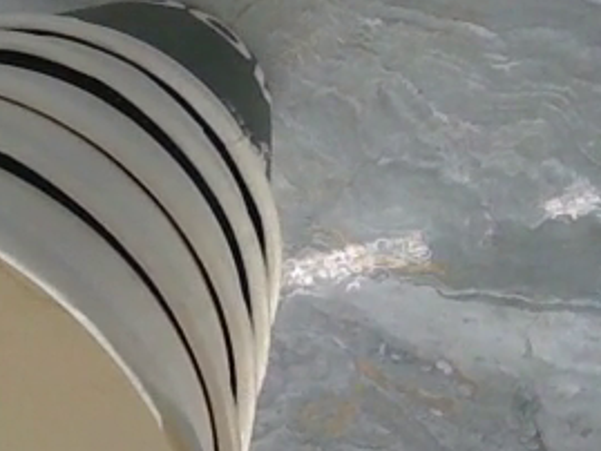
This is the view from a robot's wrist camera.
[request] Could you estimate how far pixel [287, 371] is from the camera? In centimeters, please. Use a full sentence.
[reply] By my estimate, pixel [287, 371] is 29.0 centimeters from the camera.
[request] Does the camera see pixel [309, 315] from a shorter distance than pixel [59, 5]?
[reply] no
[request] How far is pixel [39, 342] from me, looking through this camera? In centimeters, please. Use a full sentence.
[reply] In this image, the depth of pixel [39, 342] is roughly 15.3 centimeters.
